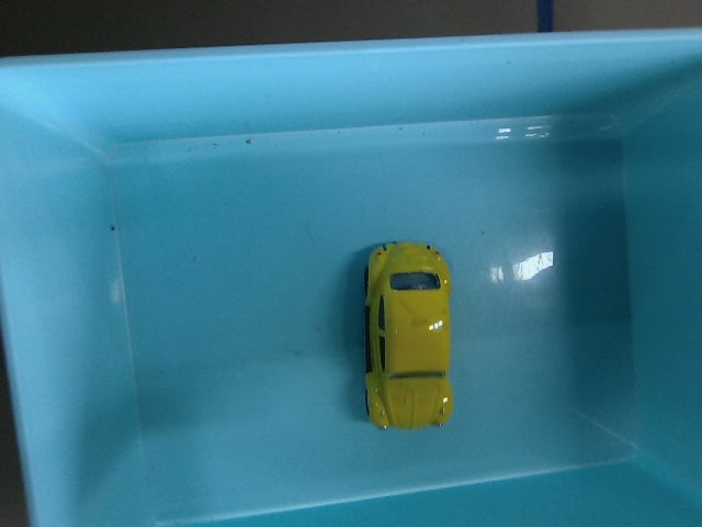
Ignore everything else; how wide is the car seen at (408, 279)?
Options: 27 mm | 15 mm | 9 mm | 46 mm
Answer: 46 mm
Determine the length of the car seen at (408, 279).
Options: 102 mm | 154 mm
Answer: 102 mm
